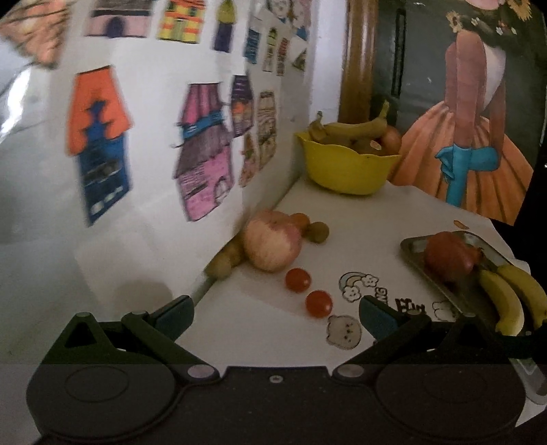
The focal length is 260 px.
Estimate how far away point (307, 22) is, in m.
0.38
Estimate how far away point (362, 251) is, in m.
0.33
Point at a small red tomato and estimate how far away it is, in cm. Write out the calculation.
Pixel: (297, 278)
Opposite edges: (286, 274), (309, 286)
Apparent size = √((309 - 286)² + (286 - 274)²) = 26 px
Actual size ≈ 2.6 cm
Distance from the camera = focal length · actual size / apparent size = 260 · 2.6 / 26 = 26.0 cm
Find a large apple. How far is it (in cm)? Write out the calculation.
Pixel: (272, 241)
Opposite edges: (253, 217), (289, 264)
Apparent size = √((289 - 253)² + (264 - 217)²) = 59 px
Actual size ≈ 6.2 cm
Distance from the camera = focal length · actual size / apparent size = 260 · 6.2 / 59 = 27.3 cm
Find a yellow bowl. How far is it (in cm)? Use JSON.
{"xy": [337, 167], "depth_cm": 43.7}
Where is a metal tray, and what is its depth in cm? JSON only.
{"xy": [468, 297], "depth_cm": 25.2}
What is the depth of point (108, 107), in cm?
10.1
